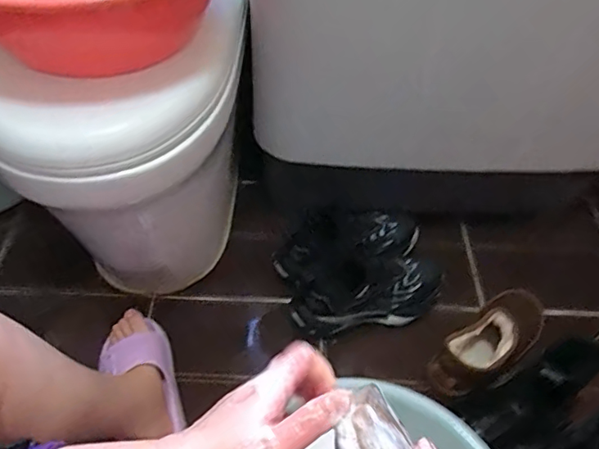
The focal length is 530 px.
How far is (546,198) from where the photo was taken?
1013 mm

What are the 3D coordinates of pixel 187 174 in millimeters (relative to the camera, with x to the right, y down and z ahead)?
(-142, -64, 670)

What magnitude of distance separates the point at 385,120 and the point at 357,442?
70.9 cm

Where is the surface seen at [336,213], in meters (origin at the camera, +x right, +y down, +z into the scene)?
(0.069, -0.020, 0.974)

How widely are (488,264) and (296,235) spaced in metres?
0.42

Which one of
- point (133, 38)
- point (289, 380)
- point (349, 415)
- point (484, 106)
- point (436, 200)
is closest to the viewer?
point (349, 415)

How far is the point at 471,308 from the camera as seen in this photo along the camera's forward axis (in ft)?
3.21

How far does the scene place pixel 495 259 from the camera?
1.09 m

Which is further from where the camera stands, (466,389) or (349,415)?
(466,389)

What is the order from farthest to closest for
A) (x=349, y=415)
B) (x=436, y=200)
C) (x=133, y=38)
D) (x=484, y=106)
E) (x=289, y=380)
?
(x=436, y=200), (x=484, y=106), (x=133, y=38), (x=289, y=380), (x=349, y=415)

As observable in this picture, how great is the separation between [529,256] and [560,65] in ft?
1.35

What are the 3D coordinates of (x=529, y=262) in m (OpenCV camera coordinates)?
(0.479, 0.079, 1.101)

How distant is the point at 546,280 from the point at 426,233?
0.32m

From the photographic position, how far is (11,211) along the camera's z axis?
109.3 cm

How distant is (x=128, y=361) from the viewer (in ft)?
2.74

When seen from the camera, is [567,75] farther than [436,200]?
No

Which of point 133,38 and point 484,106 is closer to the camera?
point 133,38

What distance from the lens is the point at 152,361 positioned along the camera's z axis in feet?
2.70

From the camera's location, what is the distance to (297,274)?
3.114ft

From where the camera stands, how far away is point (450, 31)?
0.84m

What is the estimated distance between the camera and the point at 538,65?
0.85 m

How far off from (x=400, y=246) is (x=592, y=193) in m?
0.39

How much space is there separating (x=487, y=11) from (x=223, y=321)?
745 mm
